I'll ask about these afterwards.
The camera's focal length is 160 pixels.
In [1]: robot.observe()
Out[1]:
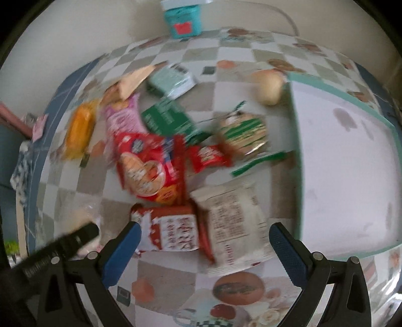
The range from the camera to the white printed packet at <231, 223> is 0.126 metres.
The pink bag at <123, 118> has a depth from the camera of 0.156 metres.
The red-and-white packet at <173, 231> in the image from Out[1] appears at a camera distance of 0.123 metres.
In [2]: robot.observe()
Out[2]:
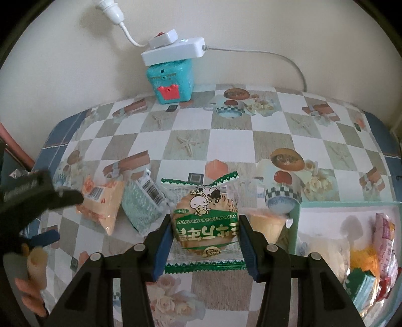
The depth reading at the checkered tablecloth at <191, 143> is 0.230 metres.
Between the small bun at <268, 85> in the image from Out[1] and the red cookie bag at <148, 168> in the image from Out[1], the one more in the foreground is the red cookie bag.
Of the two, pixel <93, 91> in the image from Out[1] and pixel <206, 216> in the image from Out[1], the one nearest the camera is pixel <206, 216> in the image from Out[1].
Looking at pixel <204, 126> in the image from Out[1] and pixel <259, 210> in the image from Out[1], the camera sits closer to pixel <259, 210> in the image from Out[1].
